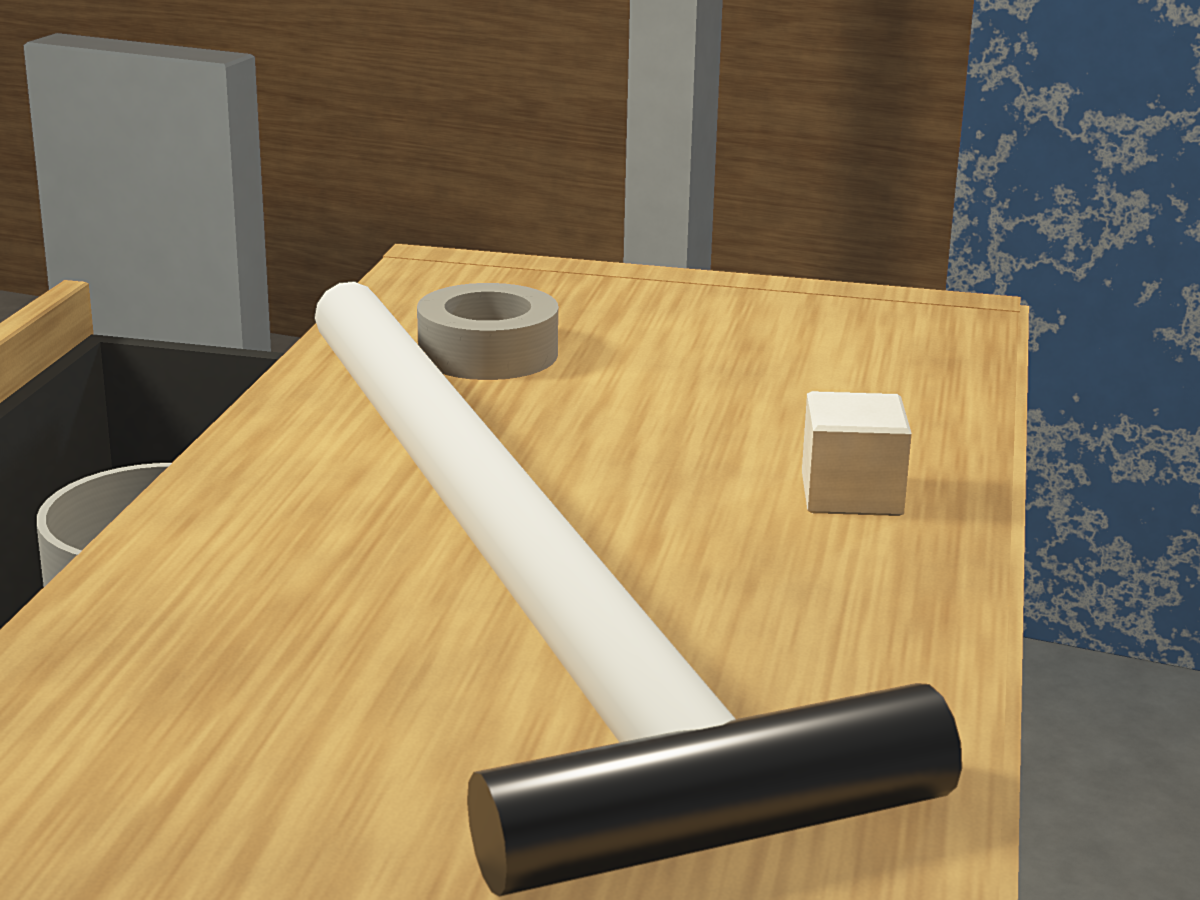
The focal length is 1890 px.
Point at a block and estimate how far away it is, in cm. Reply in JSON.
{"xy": [856, 453], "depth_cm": 57.5}
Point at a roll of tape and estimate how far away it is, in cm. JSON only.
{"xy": [488, 343], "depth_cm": 67.6}
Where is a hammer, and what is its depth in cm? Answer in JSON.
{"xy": [625, 673], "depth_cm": 45.0}
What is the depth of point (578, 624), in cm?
47.4
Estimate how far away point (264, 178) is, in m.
4.191
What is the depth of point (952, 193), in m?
3.655
